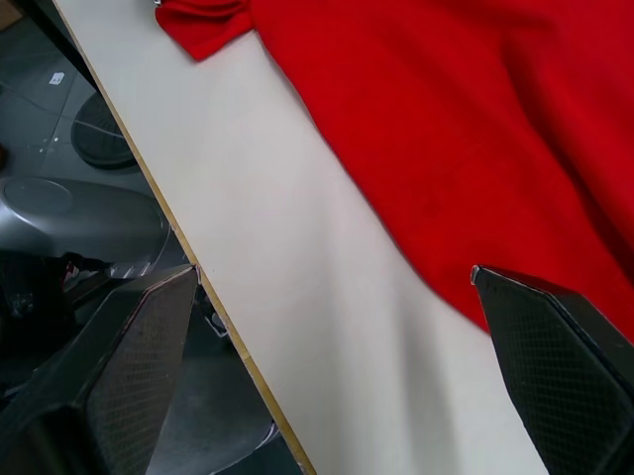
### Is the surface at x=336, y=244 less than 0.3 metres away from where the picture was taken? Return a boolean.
True

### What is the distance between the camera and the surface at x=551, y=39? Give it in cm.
~18.9 centimetres.

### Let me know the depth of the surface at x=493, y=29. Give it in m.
~0.201 metres.

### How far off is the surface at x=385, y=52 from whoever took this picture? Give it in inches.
~8.3 inches.

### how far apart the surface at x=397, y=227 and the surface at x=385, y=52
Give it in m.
~0.104 metres.

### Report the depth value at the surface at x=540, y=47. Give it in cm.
~18.9 centimetres.

